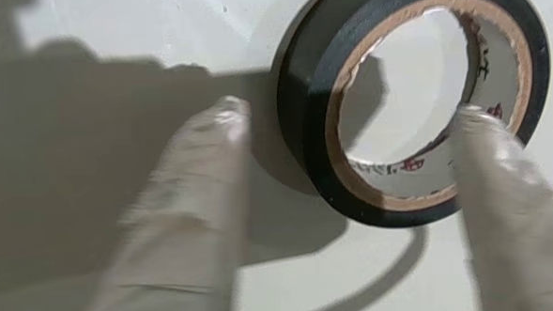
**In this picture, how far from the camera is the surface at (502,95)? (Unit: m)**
0.16 m, roughly.

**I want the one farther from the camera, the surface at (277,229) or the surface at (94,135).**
The surface at (277,229) is farther.

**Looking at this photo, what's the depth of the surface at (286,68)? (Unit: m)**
0.15 m.

